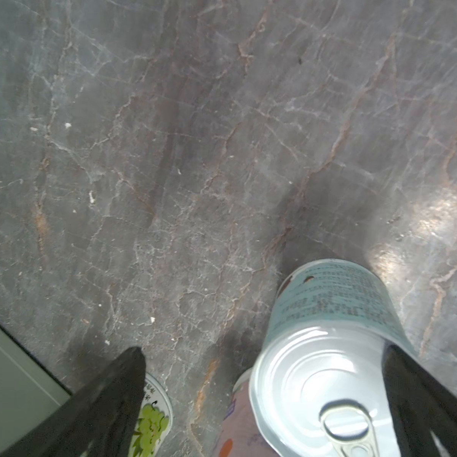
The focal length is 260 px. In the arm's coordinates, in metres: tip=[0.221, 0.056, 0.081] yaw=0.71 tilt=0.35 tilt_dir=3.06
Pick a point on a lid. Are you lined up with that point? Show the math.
Lid: pixel (317, 370)
Where the gripper would land: (269, 341)
Error right in the image: about 0.020 m
Error up in the image: about -0.009 m
Image right, in the arm's axes = (cos(yaw), sin(yaw)) = (cos(0.71), sin(0.71)) = (0.758, 0.652)
Image up, in the arm's axes = (-sin(yaw), cos(yaw)) = (-0.652, 0.758)
Move = error right * image right + error up * image up = 0.020 * (0.758, 0.652) + (-0.009) * (-0.652, 0.758) = (0.021, 0.006) m
Goal = tip + move = (0.221, 0.056) + (0.021, 0.006) = (0.242, 0.062) m
Length of the move = sqrt(0.021^2 + 0.006^2) = 0.022 m
Lined up (within 0.02 m)? 0.022 >= 0.02, so no
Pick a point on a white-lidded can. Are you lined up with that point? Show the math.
White-lidded can: pixel (320, 403)
Where the gripper would land: (269, 341)
Error right in the image: about 0.021 m
Error up in the image: about -0.025 m
Image right, in the arm's axes = (cos(yaw), sin(yaw)) = (cos(0.71), sin(0.71)) = (0.758, 0.652)
Image up, in the arm's axes = (-sin(yaw), cos(yaw)) = (-0.652, 0.758)
Move = error right * image right + error up * image up = 0.021 * (0.758, 0.652) + (-0.025) * (-0.652, 0.758) = (0.032, -0.005) m
Goal = tip + move = (0.221, 0.056) + (0.032, -0.005) = (0.253, 0.051) m
Length of the move = sqrt(0.032^2 + (-0.005)^2) = 0.032 m
Lined up (within 0.02 m)? 0.032 >= 0.02, so no
